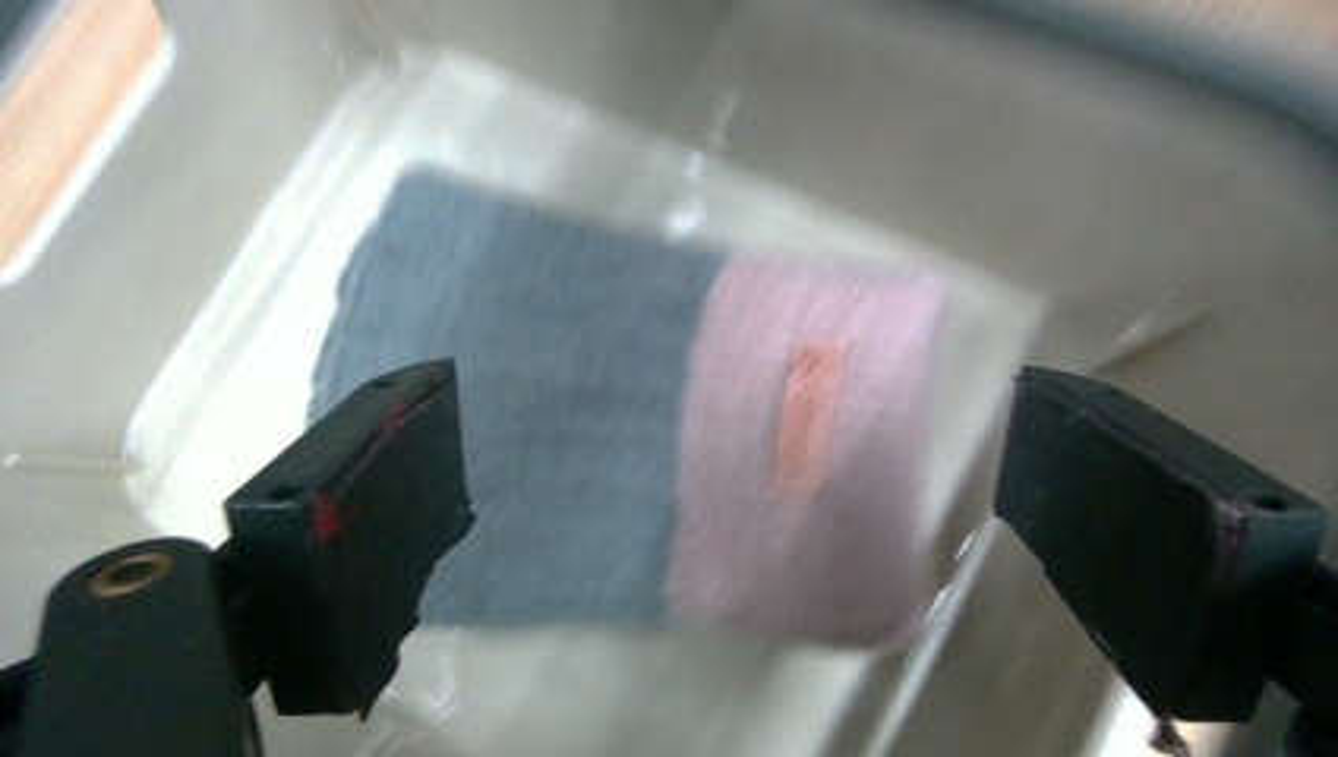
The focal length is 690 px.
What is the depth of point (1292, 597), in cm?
6.2
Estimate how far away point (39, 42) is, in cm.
15.3
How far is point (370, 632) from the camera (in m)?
0.075
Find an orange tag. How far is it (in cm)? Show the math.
Location: (818, 357)
Edge pixels: (794, 494), (821, 345)
Size in the image = sqrt((821 - 794)^2 + (494 - 345)^2) = 151 px
True size ≈ 3.9 cm
Depth = focal length * true size / size in the image = 690 * 3.9 / 151 = 17.8 cm
